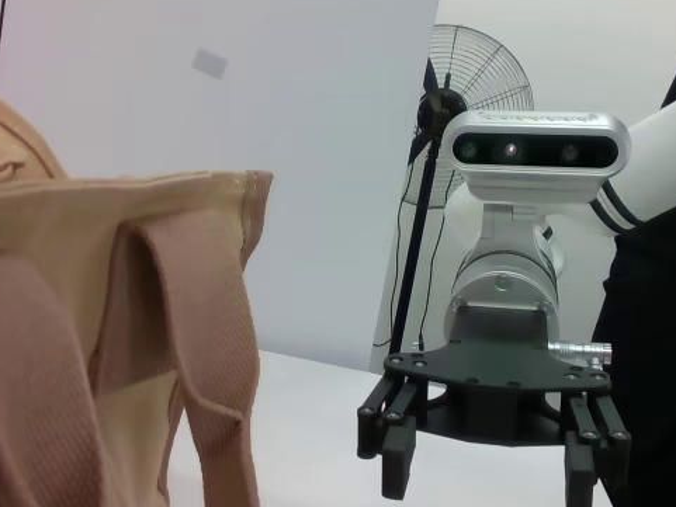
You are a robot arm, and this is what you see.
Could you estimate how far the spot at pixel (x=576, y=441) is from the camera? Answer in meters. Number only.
0.3

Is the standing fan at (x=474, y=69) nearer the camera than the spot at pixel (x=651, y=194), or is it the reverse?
spot at pixel (x=651, y=194)

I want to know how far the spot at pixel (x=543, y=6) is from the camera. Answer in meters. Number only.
2.6

